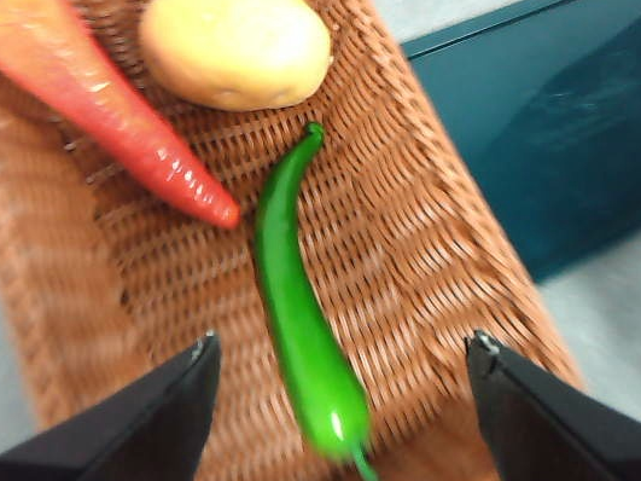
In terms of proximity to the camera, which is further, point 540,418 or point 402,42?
point 402,42

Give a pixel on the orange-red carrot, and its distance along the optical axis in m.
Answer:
(97, 94), 0.239 m

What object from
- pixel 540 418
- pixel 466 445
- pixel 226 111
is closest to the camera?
pixel 540 418

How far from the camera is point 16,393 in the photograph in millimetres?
258

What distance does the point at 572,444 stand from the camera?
0.084 metres

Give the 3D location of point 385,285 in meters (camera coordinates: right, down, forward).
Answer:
(0.033, 0.023, 0.279)

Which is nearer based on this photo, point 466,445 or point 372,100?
point 466,445

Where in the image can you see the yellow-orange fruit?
(237, 40)

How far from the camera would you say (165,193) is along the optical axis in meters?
0.258

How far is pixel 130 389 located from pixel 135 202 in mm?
189

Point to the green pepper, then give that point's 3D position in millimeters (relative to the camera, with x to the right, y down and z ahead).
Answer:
[302, 325], at (-8, 37, 238)

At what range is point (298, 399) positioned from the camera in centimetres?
23.2

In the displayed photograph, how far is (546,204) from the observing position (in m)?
0.310

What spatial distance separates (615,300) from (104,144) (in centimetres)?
27.2

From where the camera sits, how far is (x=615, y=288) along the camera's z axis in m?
0.298

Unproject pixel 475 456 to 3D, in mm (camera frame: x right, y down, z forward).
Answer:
(64, 89, 224)

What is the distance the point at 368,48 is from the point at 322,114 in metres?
0.049

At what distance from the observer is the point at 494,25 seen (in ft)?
1.130

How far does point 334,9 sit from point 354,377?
18.1cm

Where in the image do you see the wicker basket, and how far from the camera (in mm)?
[433, 227], 256 mm

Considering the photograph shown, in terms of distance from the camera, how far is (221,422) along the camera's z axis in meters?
0.251
